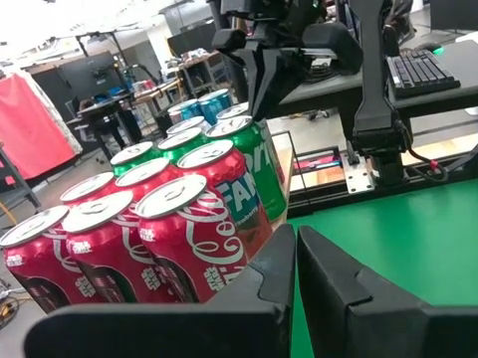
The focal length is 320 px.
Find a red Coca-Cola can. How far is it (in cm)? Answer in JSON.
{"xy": [40, 264], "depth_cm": 24.5}
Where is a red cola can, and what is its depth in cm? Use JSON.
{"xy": [215, 160], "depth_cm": 27.3}
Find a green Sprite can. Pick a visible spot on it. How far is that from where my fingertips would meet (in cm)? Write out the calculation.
Where the fingertips would meet: pixel (295, 238), depth ≈ 11.0 cm
Green Sprite can: pixel (237, 129), depth ≈ 33.0 cm
Forward = object depth − fingertip depth = 33.0 − 11.0 = 22.0 cm
Right of the fingertips ≈ -3.9 cm
Down from the fingertips ≈ -7.2 cm
Straight-line distance = √(forward² + right² + down²) = √(22.0² + (-3.9)² + (-7.2)²) = 23.5 cm
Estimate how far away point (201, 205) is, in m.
0.214
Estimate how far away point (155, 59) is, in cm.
495.6
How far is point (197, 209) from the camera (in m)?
0.212
